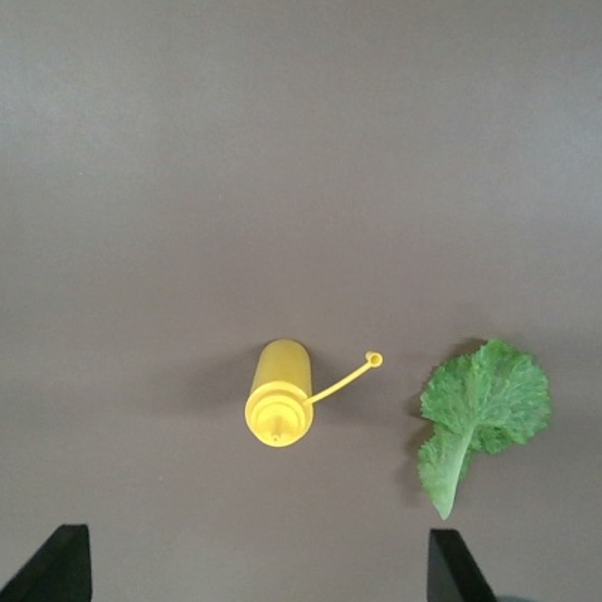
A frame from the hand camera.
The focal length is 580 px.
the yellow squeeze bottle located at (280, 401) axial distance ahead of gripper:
23cm
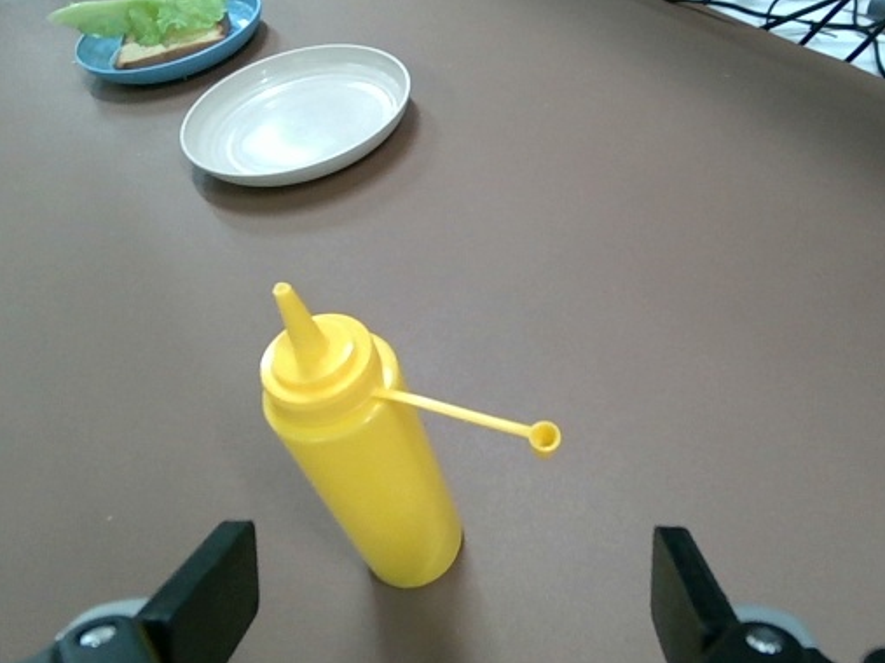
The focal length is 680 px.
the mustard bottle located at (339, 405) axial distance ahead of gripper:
5cm
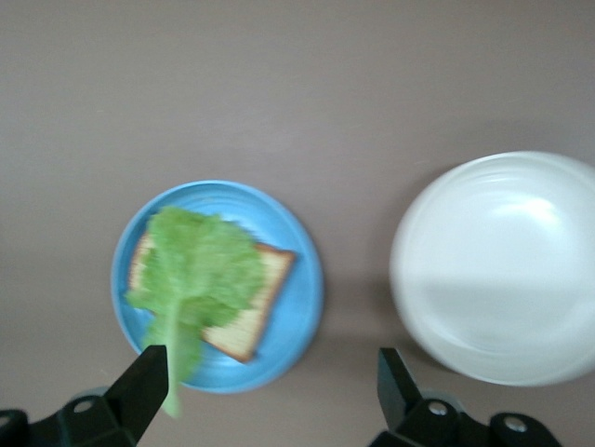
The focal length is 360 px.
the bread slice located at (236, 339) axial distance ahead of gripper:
15cm
